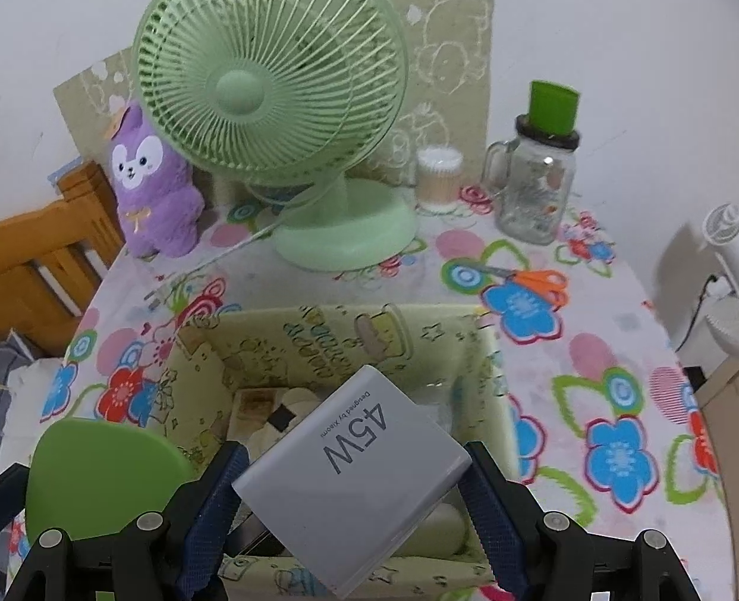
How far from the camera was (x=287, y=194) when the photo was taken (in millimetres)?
507

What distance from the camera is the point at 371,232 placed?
1.318ft

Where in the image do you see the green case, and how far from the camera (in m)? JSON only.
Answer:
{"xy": [100, 470], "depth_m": 0.097}

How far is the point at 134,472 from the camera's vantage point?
9.9cm

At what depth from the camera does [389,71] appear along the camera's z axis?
216mm

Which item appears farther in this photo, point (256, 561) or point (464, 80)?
point (464, 80)

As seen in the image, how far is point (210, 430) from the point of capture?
22.5 centimetres

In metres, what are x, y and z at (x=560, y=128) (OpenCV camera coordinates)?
(0.191, -0.180, 0.304)

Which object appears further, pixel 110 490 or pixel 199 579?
pixel 110 490

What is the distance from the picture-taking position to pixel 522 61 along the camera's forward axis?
0.370 meters

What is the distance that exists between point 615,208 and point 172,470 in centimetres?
69.1

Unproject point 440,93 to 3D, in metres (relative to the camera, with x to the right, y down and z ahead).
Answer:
(0.093, -0.269, 0.413)

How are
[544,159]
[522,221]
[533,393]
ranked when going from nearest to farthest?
[533,393] < [544,159] < [522,221]

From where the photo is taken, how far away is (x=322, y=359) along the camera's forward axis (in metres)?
0.243

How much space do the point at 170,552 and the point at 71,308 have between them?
2.809ft

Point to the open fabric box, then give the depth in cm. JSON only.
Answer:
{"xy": [332, 333], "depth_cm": 22.9}

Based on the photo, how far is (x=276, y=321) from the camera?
0.725 feet

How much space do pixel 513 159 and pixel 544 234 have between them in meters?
0.093

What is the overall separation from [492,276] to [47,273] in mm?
819
